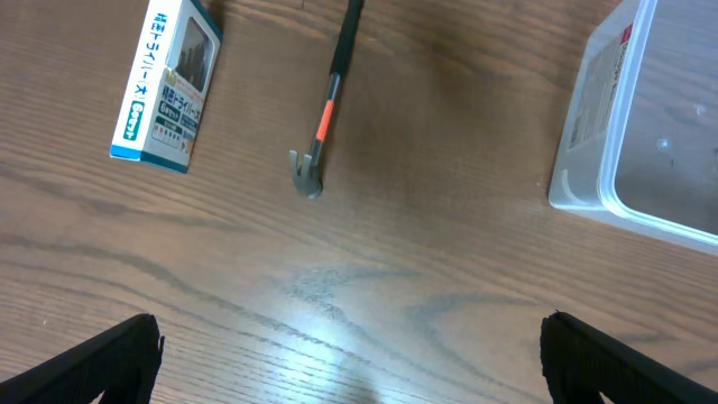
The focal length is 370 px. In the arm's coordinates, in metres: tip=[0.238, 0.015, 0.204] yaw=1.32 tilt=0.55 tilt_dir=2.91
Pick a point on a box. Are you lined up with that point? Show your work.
Box: pixel (181, 37)
Going straight down, the gripper lands at: (361, 267)
Offset right in the image ≈ -0.133 m
Offset up in the image ≈ 0.167 m
Image right, in the arm's axes = (cos(yaw), sin(yaw)) = (cos(1.32), sin(1.32)) = (0.248, 0.969)
Image up, in the arm's axes = (-sin(yaw), cos(yaw)) = (-0.969, 0.248)
Move = offset right · image right + offset up · image up = -0.133 · (0.248, 0.969) + 0.167 · (-0.969, 0.248) = (-0.195, -0.087) m
Target = tip + move = (0.238, 0.015) + (-0.195, -0.087) = (0.043, -0.072) m
Length of the move = √((-0.195)² + (-0.087)²) = 0.214 m
Lined up (within 0.02 m)? 0.214 ≥ 0.02, so no
